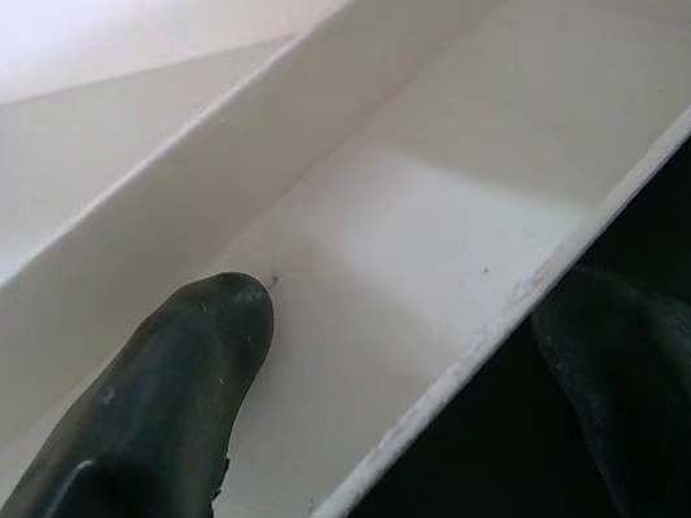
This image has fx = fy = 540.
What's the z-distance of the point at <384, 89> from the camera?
14.3 centimeters
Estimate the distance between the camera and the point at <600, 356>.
7.6 centimeters
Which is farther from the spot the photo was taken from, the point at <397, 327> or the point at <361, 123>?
The point at <361, 123>
